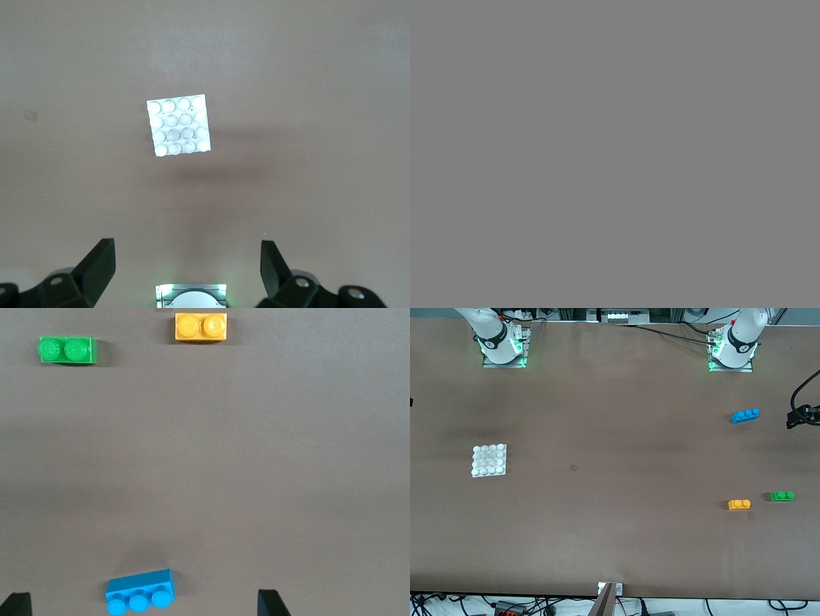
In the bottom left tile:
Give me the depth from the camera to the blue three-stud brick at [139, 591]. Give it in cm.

I'd say 54.0 centimetres.

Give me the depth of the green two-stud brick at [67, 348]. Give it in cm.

I'd say 44.1 centimetres.

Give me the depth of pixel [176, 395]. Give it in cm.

I'd say 51.3 centimetres.

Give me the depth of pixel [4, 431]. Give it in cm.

I'd say 50.2 centimetres.

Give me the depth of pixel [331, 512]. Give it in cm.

I'd say 57.4 centimetres.

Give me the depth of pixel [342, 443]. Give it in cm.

I'd say 55.0 centimetres.

